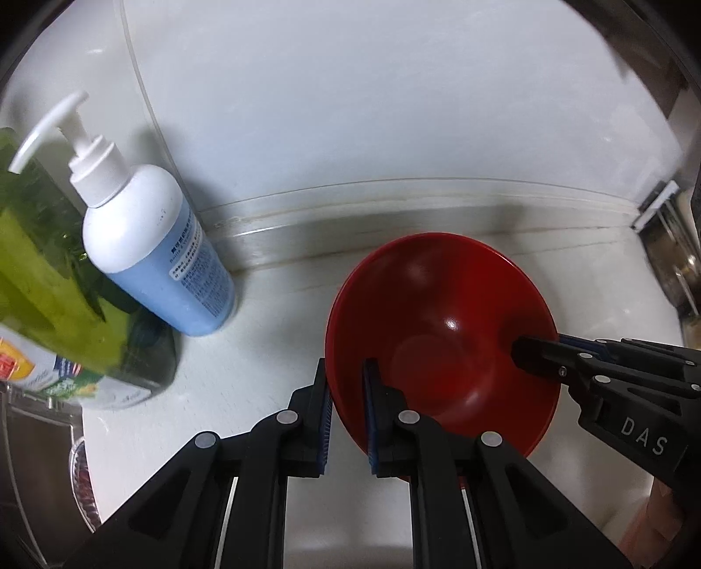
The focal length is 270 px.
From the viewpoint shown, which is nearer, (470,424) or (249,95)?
(249,95)

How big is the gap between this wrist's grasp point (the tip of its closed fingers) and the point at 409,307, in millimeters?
48

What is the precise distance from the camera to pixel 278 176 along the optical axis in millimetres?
154

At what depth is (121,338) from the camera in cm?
10.9

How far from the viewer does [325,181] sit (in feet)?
0.547

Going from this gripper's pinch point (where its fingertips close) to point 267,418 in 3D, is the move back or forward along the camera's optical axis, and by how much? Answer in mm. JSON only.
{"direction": "back", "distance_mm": 56}

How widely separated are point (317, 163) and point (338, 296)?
9.4cm

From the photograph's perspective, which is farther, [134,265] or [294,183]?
[294,183]

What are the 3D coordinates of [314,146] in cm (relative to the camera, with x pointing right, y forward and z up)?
(-2.0, 14.1, 8.8)

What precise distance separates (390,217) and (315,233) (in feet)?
0.189

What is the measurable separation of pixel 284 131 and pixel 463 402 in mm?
182

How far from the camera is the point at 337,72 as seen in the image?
0.328 ft

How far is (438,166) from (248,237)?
0.146 m

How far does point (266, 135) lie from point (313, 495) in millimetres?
217

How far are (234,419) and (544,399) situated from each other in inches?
7.17

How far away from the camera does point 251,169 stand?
0.143 metres

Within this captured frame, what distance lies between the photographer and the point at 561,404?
16.2 cm

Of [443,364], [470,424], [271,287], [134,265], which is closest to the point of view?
[134,265]

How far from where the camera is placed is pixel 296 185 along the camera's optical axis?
6.47 inches

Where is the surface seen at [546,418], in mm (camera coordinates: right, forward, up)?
(87, 85, -54)

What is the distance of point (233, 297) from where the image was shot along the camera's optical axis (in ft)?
0.584

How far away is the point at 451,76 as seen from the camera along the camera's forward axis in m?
0.106

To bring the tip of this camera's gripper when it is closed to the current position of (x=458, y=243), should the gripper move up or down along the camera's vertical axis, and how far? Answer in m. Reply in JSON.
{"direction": "up", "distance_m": 0.062}

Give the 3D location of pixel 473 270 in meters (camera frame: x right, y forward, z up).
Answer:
(0.068, 0.133, 0.014)

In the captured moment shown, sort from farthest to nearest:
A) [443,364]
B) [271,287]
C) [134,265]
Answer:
[271,287] → [443,364] → [134,265]

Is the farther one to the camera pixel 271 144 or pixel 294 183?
pixel 294 183

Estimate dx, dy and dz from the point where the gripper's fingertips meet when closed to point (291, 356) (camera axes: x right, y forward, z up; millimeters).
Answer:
(-38, 48, -6)
